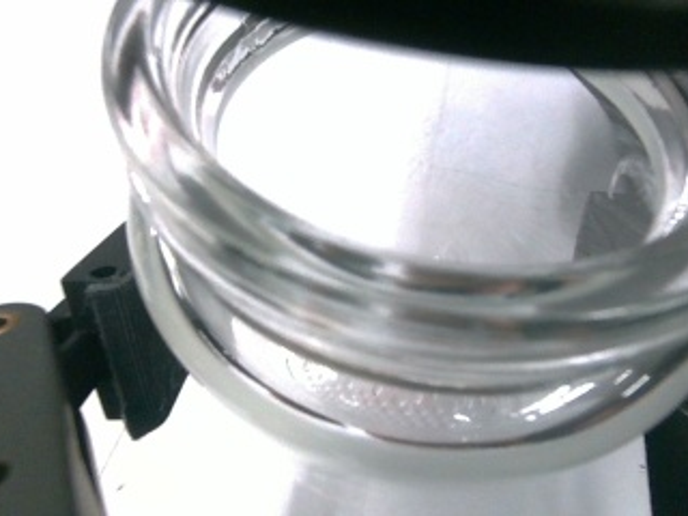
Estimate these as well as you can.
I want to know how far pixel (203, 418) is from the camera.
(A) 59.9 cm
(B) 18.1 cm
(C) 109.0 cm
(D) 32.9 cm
(B) 18.1 cm
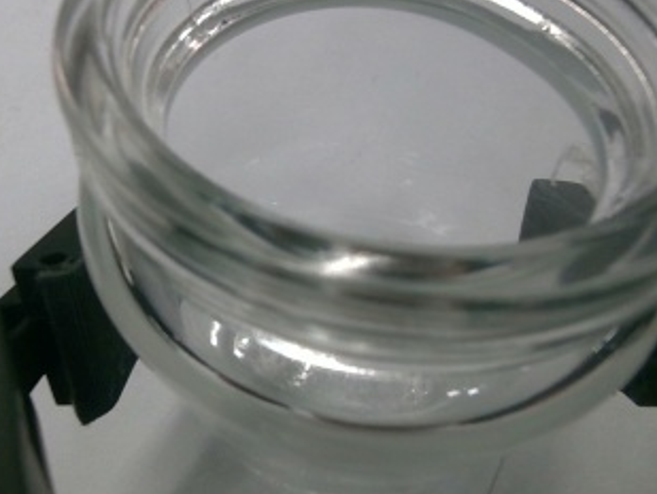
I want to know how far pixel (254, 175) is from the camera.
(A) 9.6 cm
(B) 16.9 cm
(B) 16.9 cm
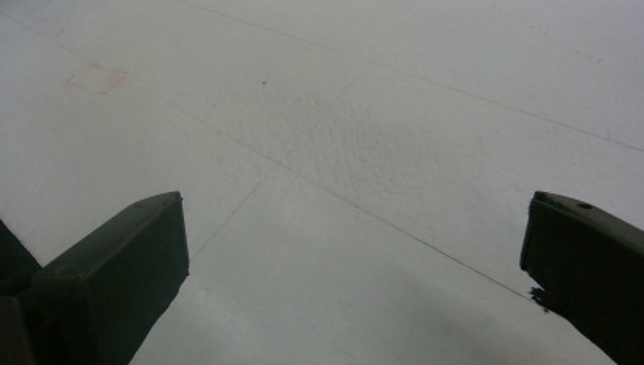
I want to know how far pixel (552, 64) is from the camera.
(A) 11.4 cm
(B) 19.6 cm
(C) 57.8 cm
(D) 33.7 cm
(B) 19.6 cm
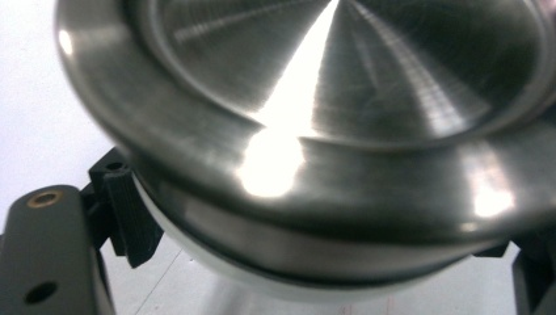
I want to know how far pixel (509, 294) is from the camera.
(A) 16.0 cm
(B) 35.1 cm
(A) 16.0 cm
